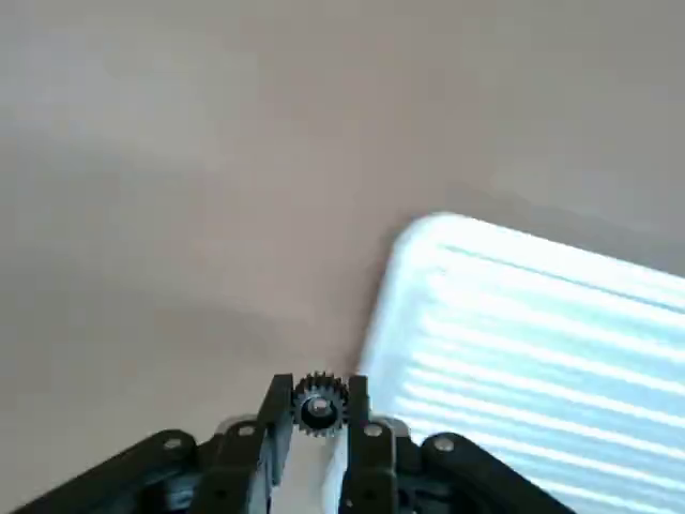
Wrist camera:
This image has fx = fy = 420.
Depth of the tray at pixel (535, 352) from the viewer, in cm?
24.6
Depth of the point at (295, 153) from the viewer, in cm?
22.7
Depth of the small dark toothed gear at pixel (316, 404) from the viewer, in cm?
14.8
